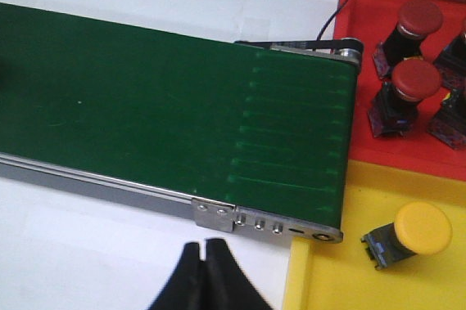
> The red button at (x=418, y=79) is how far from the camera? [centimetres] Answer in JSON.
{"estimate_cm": 32.9}
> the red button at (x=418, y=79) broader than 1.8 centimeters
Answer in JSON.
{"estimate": true}
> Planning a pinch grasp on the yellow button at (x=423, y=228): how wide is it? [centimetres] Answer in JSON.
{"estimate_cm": 3.7}
